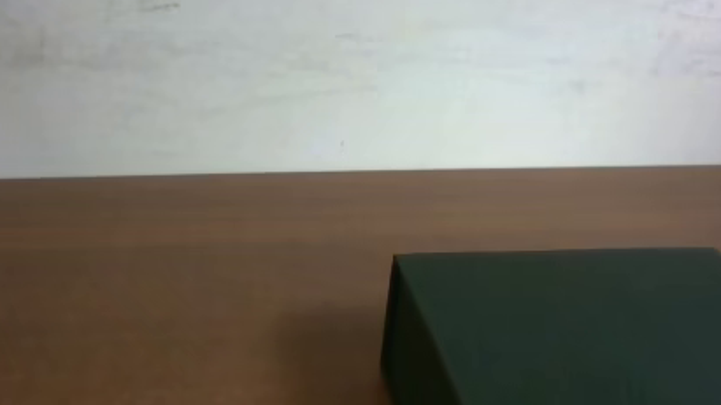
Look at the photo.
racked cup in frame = False
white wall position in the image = x=286, y=35
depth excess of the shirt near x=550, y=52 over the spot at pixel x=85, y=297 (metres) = No shirt in view
